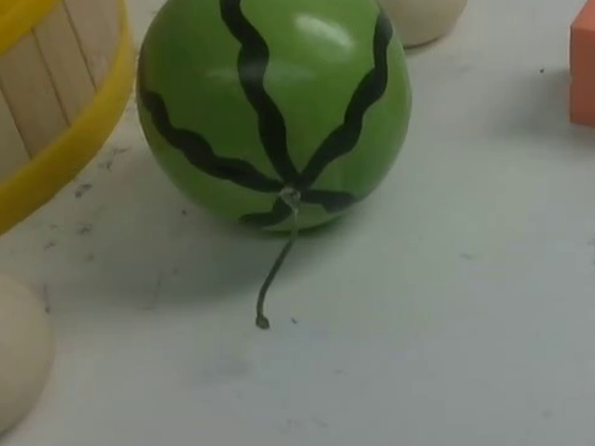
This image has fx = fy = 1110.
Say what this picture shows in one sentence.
The picture shows a small watermelon-like object on a white surface, with several other objects partly visible around the edges.

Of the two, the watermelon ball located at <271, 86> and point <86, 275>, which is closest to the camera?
That's the watermelon ball located at <271, 86>.

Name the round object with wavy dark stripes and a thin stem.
A toy or artificial watermelon

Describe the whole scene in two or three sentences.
A round, shiny green object with wavy black stripes and a thin stem sits on a scuffed white surface, looking like a toy or artificial watermelon. On the left is part of a pale, slatted object with yellow bands, with a rounded cream-colored object below it. Another cream-colored object is partly visible at the top, and the corner of an orange-pink block shows at the right edge.

